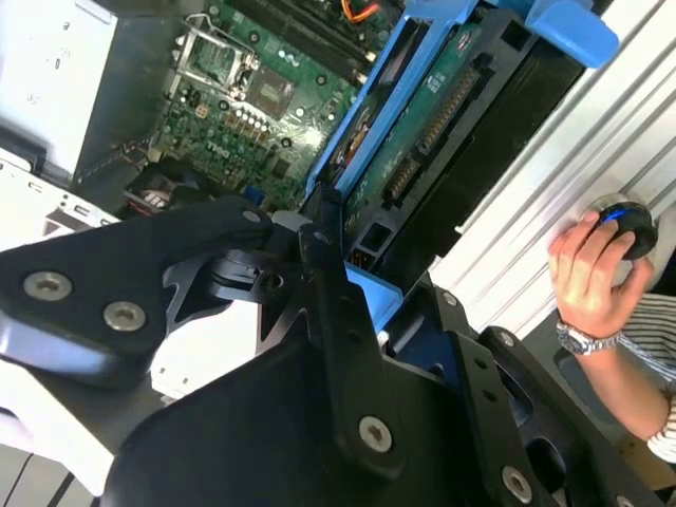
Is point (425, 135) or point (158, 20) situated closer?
point (425, 135)

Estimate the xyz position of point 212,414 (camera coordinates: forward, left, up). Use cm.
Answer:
(6.4, 1.9, -2.5)

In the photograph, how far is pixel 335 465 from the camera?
62mm

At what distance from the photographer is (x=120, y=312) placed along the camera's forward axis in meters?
0.070

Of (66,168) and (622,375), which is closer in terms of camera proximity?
(66,168)

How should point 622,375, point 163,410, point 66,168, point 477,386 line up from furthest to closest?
point 622,375 → point 66,168 → point 477,386 → point 163,410

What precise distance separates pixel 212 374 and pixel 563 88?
659 millimetres

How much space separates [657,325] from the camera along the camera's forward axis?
2.279ft

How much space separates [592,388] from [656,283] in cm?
23.3

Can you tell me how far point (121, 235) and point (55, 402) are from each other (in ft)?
0.113

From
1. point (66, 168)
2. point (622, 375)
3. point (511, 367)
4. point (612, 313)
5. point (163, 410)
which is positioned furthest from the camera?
point (622, 375)

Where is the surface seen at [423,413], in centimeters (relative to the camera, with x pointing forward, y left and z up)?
(8.3, -1.7, -3.3)

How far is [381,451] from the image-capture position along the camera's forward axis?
2.52 inches

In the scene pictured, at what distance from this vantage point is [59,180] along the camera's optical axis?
0.333 metres

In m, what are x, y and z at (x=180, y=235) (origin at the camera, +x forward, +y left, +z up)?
(0.094, 0.035, 0.003)

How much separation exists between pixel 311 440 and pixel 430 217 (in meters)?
0.077

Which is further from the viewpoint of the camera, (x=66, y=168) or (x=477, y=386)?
(x=66, y=168)

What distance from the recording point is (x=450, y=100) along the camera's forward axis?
11.3cm

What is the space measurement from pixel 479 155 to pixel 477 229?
41.7cm

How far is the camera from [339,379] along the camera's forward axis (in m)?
0.072

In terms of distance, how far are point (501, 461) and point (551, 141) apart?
457mm

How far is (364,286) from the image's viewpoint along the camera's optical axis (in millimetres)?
125

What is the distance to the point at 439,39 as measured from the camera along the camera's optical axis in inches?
5.11
